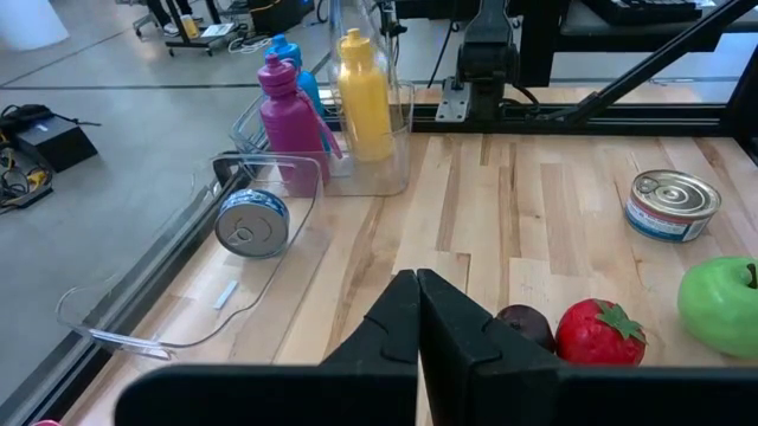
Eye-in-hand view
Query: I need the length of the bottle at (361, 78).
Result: Around 18.5 cm long.
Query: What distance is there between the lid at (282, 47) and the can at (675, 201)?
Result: Around 52.3 cm, point to point.
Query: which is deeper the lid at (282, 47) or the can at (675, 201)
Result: The lid is further away.
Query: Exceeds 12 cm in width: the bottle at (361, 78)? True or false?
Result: false
